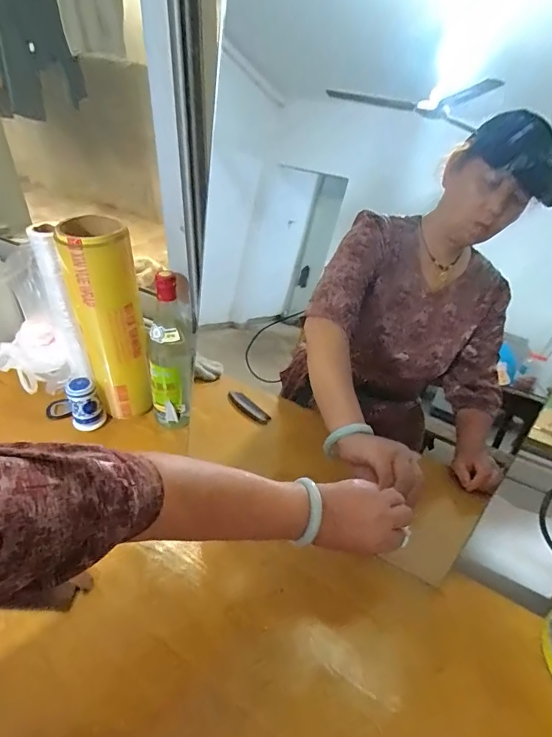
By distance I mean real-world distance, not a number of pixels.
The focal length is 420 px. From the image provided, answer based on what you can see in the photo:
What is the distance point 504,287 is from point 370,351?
0.319m

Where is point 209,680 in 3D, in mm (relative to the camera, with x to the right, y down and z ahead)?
(-71, 335, 444)

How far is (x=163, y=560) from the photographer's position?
20.67 inches

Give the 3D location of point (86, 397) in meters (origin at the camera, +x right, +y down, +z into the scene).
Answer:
(-0.294, 0.046, 0.648)

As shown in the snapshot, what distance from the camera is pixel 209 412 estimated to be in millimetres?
816

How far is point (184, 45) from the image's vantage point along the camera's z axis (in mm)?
436

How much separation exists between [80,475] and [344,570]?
1.283 ft

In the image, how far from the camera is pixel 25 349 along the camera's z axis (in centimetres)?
70.7

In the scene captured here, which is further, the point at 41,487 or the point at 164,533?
the point at 164,533

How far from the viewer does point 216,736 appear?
0.406 meters

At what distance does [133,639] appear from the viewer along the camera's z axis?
0.467m

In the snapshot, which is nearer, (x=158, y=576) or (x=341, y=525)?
(x=341, y=525)

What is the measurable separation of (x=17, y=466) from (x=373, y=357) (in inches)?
28.96

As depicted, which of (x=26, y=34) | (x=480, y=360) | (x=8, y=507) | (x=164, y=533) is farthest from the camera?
(x=26, y=34)

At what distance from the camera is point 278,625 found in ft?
1.610

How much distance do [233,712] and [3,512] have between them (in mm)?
341

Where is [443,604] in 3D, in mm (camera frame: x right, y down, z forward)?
(204, 289, 515)

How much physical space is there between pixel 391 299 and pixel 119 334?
1.733ft

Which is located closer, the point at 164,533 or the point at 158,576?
the point at 164,533

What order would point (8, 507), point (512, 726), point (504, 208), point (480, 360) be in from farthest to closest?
1. point (480, 360)
2. point (504, 208)
3. point (512, 726)
4. point (8, 507)

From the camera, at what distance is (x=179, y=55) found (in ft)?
1.418

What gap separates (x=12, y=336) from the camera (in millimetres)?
718

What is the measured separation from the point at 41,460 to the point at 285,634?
14.23 inches
